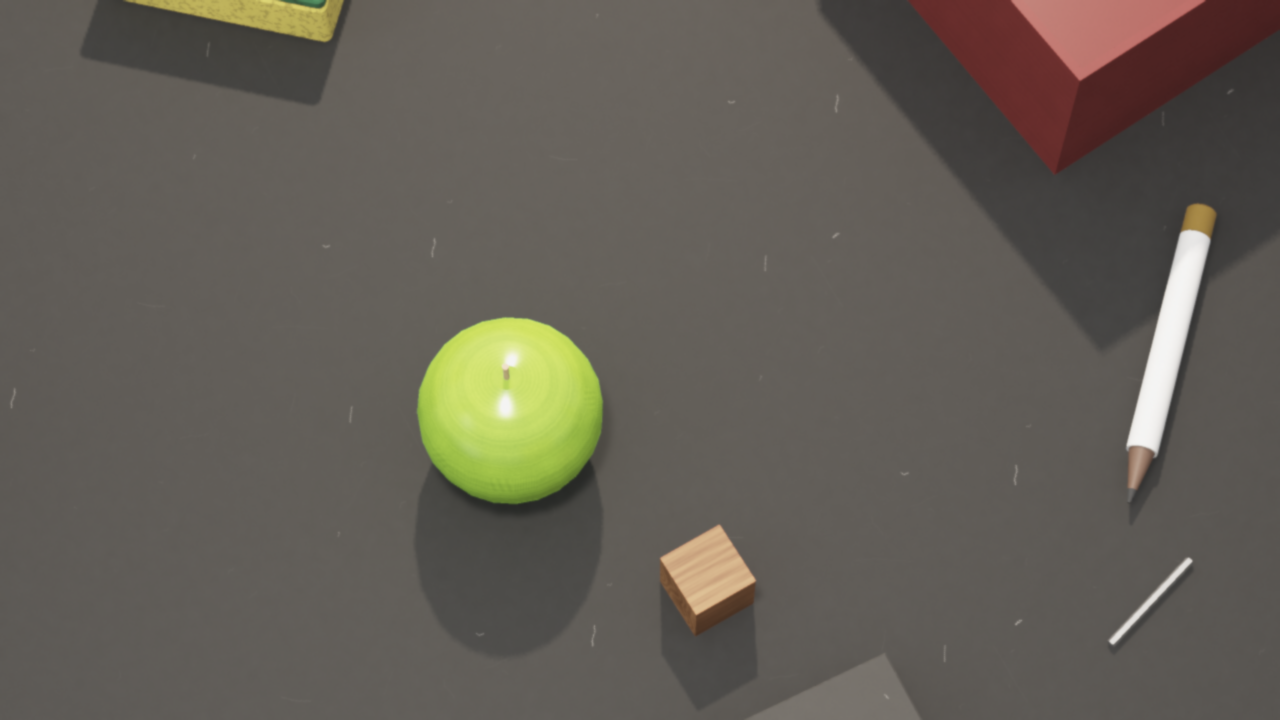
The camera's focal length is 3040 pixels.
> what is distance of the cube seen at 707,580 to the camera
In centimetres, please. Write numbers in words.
One hundred thirteen centimetres.
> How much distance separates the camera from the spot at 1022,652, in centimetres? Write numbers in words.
One hundred fifteen centimetres.
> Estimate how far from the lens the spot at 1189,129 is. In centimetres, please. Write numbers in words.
One hundred twenty-three centimetres.
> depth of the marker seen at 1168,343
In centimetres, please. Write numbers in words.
One hundred eighteen centimetres.
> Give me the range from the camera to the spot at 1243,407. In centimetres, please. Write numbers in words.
One hundred nineteen centimetres.
